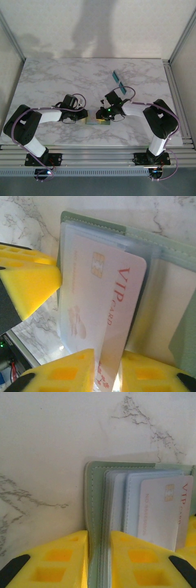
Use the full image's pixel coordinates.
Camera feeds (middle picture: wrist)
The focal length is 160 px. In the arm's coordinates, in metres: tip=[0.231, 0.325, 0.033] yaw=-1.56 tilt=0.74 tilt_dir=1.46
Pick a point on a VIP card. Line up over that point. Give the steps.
VIP card: at (101, 306)
Spot straight below the gripper: (106, 357)
Error right in the image ≈ -0.005 m
Error up in the image ≈ 0.030 m
Image right, in the arm's axes = (cos(yaw), sin(yaw)) = (cos(-1.56), sin(-1.56)) = (0.011, -1.000)
Image up, in the arm's axes = (-sin(yaw), cos(yaw)) = (1.000, 0.011)
Move = error right × image right + error up × image up = -0.005 × (0.011, -1.000) + 0.030 × (1.000, 0.011) = (0.030, 0.005) m
New position = tip + move = (0.231, 0.325) + (0.030, 0.005) = (0.261, 0.330) m
Length of the move = √(0.030² + 0.005²) = 0.030 m
Already lined up (within 0.02 m)? 0.030 ≥ 0.02, so no
